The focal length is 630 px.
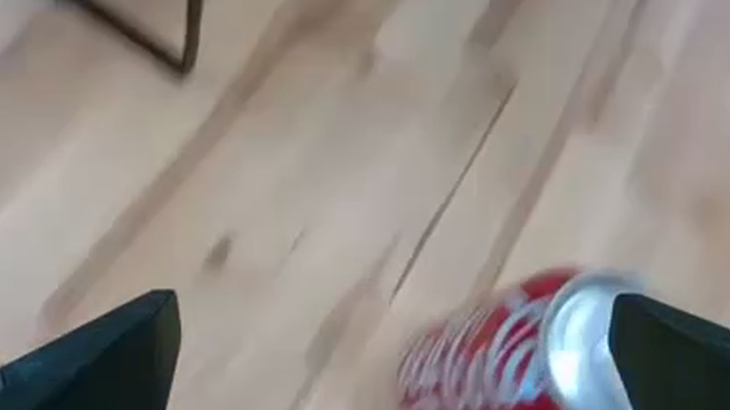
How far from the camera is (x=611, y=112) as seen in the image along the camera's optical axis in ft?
1.338

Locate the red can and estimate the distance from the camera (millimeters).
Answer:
[524,376], 200 millimeters

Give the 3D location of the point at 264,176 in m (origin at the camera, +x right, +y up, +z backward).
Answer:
(-0.053, 0.015, -0.328)

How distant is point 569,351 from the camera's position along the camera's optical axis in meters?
0.196

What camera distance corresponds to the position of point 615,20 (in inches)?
17.27

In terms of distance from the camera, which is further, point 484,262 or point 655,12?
point 655,12

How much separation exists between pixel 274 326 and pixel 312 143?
0.102 meters

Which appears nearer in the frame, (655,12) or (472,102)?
(472,102)

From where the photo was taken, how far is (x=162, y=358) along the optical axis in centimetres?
9.6

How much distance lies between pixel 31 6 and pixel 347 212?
0.201m

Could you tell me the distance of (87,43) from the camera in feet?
1.071

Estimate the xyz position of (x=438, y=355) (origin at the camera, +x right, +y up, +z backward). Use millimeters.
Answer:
(30, -62, -259)

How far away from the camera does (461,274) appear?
1.105ft

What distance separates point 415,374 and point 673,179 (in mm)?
232

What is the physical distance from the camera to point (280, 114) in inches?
13.48

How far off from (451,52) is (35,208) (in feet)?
0.825

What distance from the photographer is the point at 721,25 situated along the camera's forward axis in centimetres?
46.8

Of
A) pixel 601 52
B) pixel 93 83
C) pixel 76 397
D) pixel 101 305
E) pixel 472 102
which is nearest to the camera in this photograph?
pixel 76 397
